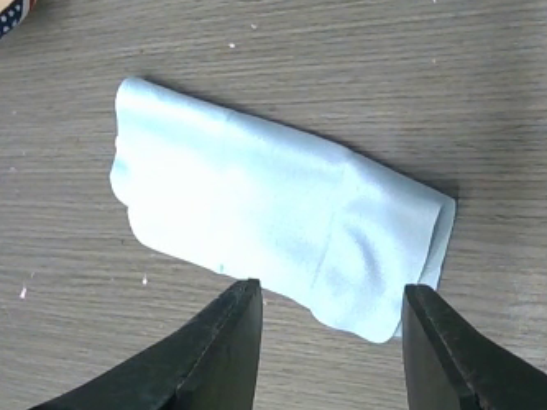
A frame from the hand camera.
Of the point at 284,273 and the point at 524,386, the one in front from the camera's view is the point at 524,386.
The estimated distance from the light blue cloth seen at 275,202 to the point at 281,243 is 16 millimetres.
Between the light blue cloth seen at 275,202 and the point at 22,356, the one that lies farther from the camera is the point at 22,356.
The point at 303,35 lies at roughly 234 millimetres from the camera.
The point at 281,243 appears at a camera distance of 253 millimetres.
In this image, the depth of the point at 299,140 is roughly 239 millimetres.
